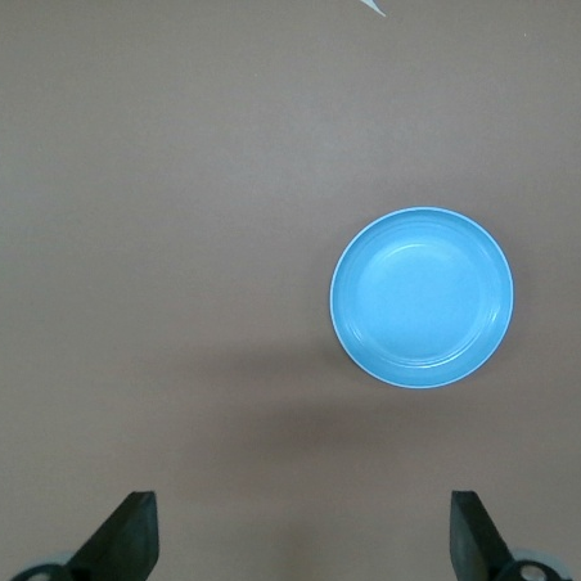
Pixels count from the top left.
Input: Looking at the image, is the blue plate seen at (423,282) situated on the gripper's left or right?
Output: right
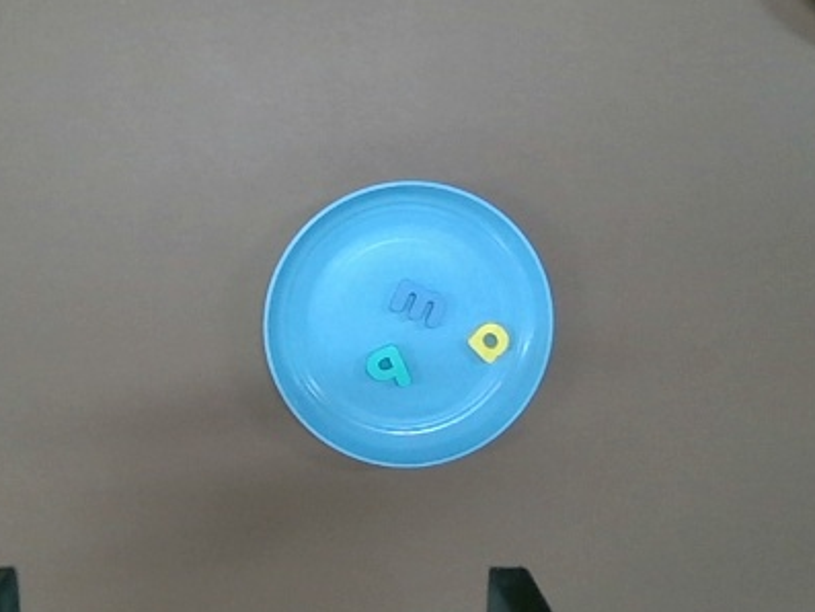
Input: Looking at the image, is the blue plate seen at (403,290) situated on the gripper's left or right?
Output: right
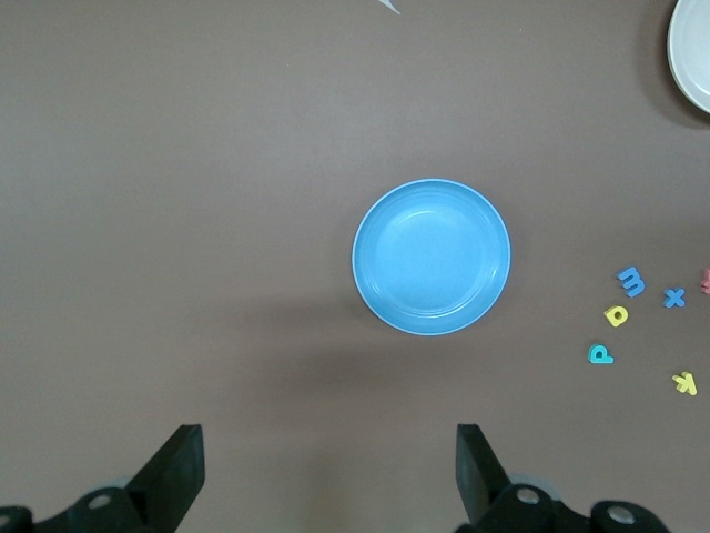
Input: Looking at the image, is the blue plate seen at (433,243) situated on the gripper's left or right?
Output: right
